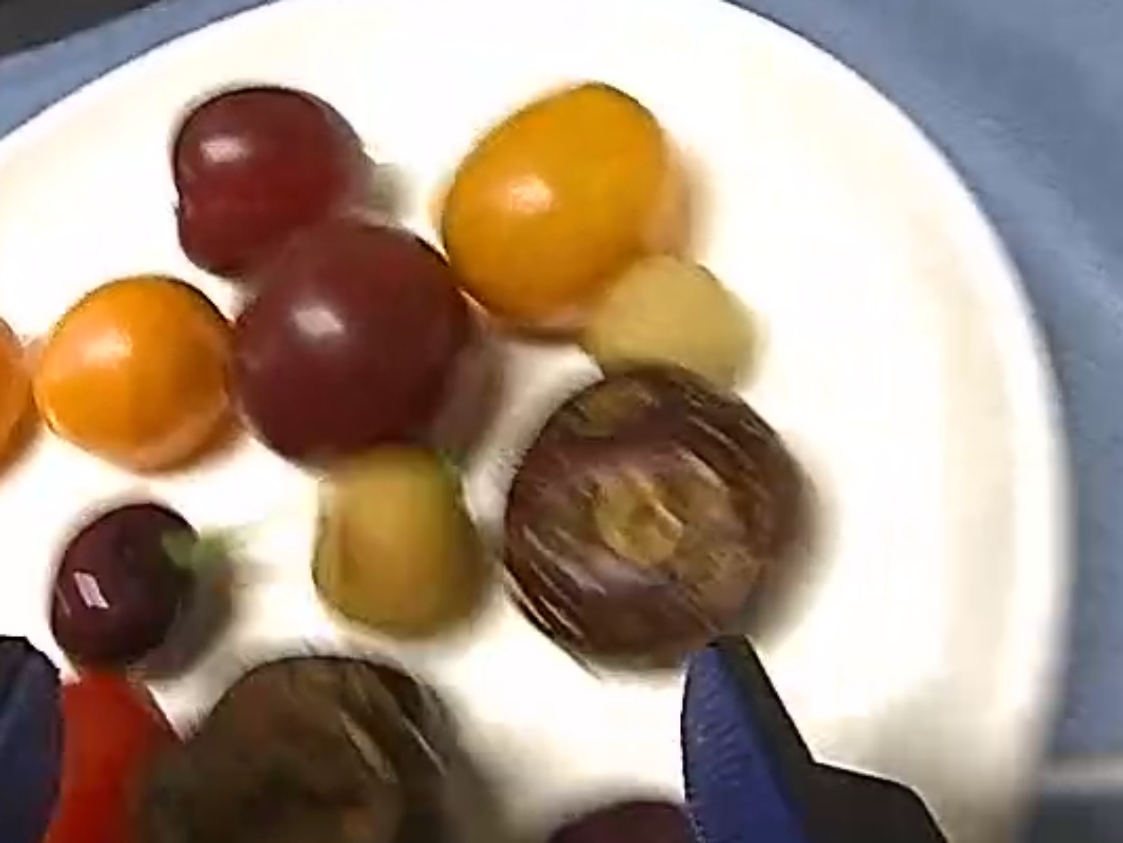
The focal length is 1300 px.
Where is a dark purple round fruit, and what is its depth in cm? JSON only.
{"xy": [129, 576], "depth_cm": 19.4}
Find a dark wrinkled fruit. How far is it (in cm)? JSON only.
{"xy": [656, 511], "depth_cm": 16.0}
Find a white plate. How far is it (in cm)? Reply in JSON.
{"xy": [900, 367], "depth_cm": 16.6}
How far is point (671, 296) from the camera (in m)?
0.185
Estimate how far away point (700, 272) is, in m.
0.187
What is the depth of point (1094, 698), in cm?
14.5
